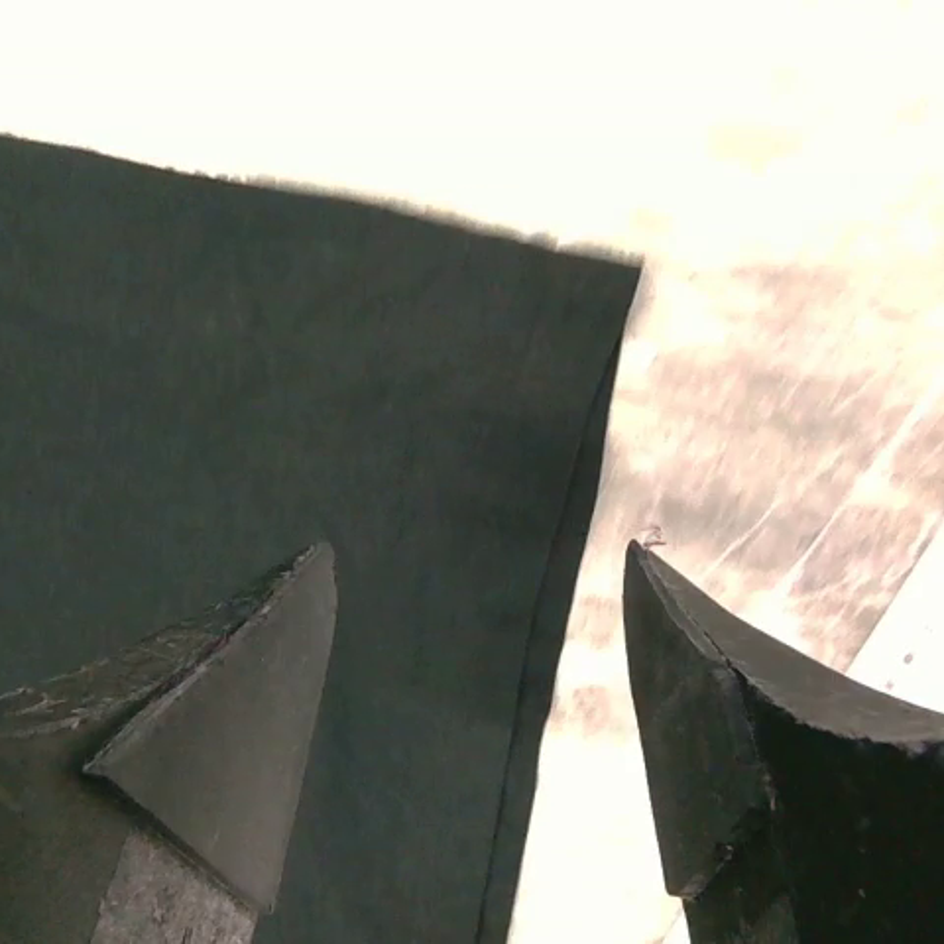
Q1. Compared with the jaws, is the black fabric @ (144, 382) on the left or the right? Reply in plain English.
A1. To line up with the black fabric @ (144, 382), the gripper must shift left.

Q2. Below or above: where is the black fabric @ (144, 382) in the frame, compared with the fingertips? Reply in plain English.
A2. The black fabric @ (144, 382) appears above the fingertips in the frame.

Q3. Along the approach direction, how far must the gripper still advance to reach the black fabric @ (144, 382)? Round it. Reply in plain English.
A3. Along the gripper's pointing direction, the black fabric @ (144, 382) lies ahead of the fingertips by 0.06 m.

